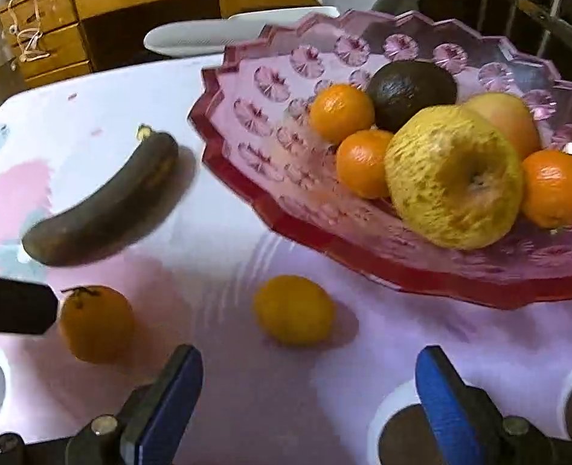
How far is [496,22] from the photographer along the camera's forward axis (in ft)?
1.750

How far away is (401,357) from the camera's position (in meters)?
0.163

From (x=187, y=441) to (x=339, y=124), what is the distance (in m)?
0.193

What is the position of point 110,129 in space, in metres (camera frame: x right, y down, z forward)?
(-0.158, -0.093, 0.297)

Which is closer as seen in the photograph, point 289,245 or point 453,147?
point 453,147

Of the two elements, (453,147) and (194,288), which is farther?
(194,288)

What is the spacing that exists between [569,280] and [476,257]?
0.056 m

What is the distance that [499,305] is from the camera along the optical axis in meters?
0.102

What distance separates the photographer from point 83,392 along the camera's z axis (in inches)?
6.18

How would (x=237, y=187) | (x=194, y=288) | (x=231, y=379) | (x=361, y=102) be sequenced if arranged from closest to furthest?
(x=237, y=187) < (x=231, y=379) < (x=194, y=288) < (x=361, y=102)

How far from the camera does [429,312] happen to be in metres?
0.176

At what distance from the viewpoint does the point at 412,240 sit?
18.0 cm

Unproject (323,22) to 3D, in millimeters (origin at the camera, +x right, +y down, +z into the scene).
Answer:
(27, -167, 260)

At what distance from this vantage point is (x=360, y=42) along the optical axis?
0.270 metres

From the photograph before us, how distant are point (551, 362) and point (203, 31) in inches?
17.12

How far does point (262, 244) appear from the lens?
0.209m

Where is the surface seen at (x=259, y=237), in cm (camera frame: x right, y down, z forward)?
(-1.5, 0.3, 21.2)

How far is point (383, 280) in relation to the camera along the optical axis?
11.0 cm

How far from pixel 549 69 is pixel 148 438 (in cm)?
33.2

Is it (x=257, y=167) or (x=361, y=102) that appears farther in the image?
(x=361, y=102)

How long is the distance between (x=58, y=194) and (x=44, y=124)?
0.448 feet

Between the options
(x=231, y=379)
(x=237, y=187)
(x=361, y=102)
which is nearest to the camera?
(x=237, y=187)

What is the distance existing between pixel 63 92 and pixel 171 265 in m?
0.321
